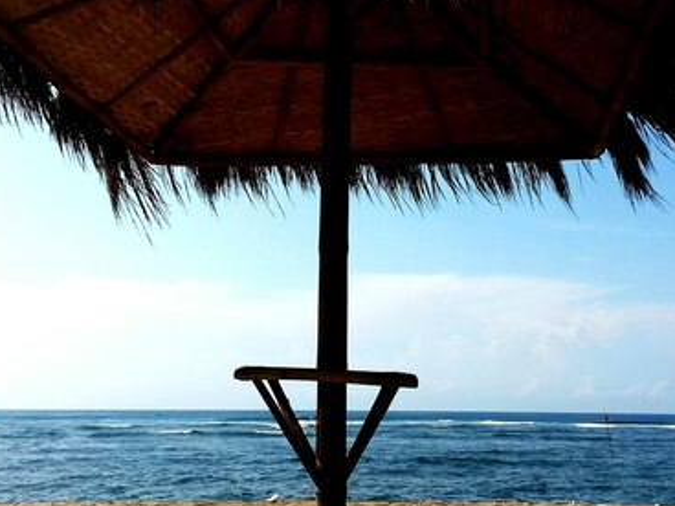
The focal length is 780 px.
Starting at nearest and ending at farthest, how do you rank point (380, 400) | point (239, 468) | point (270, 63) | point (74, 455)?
point (380, 400), point (270, 63), point (239, 468), point (74, 455)

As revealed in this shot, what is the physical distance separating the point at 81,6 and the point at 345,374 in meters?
2.52

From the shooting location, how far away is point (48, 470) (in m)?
20.5

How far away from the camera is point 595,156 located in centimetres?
530

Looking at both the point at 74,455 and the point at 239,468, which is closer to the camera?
the point at 239,468

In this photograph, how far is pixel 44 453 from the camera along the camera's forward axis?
26.4 metres

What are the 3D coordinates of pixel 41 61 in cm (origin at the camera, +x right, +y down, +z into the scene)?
(-174, -113, 472)

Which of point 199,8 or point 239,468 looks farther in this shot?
point 239,468

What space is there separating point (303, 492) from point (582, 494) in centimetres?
570

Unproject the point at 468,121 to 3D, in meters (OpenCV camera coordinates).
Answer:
(0.97, -0.97, 5.76)

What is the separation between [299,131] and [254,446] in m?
24.4

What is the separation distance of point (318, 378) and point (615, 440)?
118 feet

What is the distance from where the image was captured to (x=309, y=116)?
602cm

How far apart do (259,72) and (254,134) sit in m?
0.70

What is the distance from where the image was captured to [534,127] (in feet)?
18.4

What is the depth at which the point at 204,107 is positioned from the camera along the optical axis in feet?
18.8

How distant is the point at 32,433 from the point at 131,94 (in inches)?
1552

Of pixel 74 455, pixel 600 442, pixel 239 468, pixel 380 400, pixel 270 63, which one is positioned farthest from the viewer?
pixel 600 442

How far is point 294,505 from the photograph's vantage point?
7.86m

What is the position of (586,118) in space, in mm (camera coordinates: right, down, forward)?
(1702, -923, 5283)

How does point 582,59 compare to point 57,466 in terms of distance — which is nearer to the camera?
point 582,59

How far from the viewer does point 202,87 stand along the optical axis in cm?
551

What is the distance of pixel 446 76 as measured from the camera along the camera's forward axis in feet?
17.5
